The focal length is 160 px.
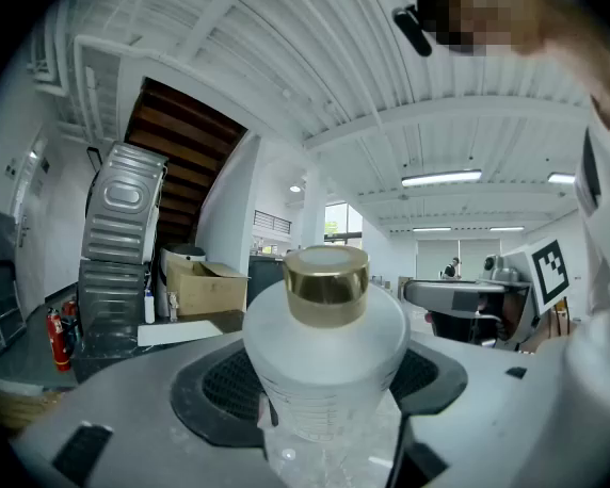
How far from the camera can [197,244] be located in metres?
2.572

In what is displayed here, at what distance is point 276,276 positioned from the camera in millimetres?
1968

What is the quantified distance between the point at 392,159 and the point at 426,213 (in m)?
3.264

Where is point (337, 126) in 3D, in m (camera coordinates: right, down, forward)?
(0.373, -1.460, 1.723)

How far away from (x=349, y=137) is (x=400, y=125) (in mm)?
587

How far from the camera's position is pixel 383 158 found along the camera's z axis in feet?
7.068

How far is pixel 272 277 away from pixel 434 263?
639.3 centimetres

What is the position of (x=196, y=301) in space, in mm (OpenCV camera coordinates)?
(-761, 386, 982)

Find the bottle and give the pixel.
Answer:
[324,345]

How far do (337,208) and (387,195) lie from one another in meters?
5.288

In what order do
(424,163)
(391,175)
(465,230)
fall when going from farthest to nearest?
(465,230) → (391,175) → (424,163)

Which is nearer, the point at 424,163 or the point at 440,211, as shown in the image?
the point at 424,163

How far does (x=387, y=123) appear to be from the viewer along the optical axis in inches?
52.14

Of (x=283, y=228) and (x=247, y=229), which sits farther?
(x=283, y=228)

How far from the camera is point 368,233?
23.000 ft

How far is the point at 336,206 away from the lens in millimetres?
8358

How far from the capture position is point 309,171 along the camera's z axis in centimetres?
233.7

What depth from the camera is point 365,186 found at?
3.130 meters
